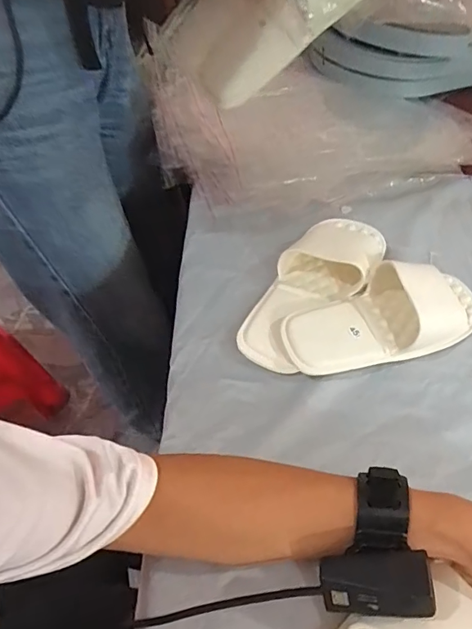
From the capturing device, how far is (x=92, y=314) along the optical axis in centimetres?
73.7

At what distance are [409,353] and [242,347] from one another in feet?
0.554

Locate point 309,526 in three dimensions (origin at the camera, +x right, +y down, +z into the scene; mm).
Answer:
(53, 146, 281)

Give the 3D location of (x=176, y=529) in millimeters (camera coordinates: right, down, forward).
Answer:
(-35, 145, 291)

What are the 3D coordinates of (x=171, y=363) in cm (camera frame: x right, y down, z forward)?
(-5.6, 5.2, 44.8)

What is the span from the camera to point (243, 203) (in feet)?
1.890

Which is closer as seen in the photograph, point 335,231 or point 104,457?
point 104,457

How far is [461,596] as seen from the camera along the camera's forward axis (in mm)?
247

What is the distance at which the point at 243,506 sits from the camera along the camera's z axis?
0.284m

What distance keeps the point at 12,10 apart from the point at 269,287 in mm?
341

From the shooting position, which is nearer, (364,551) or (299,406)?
(364,551)

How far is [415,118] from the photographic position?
0.706 m

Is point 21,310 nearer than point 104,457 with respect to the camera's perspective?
No

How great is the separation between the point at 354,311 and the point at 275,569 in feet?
0.813

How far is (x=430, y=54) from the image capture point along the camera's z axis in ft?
2.328

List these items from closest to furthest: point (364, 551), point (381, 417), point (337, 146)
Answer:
point (364, 551)
point (381, 417)
point (337, 146)

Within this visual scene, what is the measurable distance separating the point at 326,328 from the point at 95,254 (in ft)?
1.256

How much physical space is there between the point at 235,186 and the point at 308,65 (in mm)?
381

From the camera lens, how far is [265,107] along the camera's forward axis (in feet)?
2.243

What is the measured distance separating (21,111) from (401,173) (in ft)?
1.533

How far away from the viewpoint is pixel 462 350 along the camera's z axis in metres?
0.413

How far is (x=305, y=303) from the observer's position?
451mm

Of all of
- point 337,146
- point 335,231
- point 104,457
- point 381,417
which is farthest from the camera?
point 337,146
